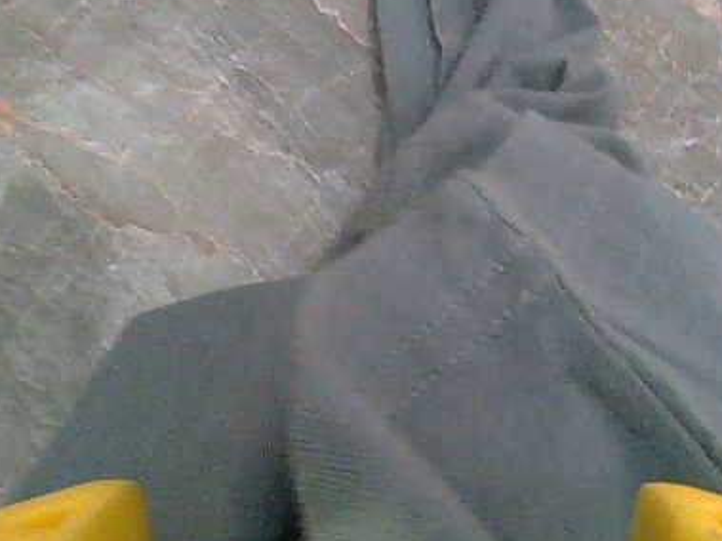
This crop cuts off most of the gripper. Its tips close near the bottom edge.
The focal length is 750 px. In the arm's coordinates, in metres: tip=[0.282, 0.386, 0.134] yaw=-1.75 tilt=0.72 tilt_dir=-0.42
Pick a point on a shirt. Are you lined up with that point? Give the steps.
Shirt: at (534, 301)
Going straight down, the gripper lands at: (369, 504)
Gap right in the image ≈ 0.025 m
Gap up in the image ≈ 0.030 m
Image right, in the arm's axes = (cos(yaw), sin(yaw)) = (cos(-1.75), sin(-1.75)) = (-0.178, -0.984)
Image up, in the arm's axes = (-sin(yaw), cos(yaw)) = (0.984, -0.178)
Move = gap right * image right + gap up * image up = 0.025 * (-0.178, -0.984) + 0.030 * (0.984, -0.178) = (0.025, -0.030) m
New position = tip + move = (0.282, 0.386) + (0.025, -0.030) = (0.307, 0.356) m
Distance to move = sqrt(0.025^2 + (-0.030)^2) = 0.039 m
Lined up (within 0.02 m)? 0.039 >= 0.02, so no
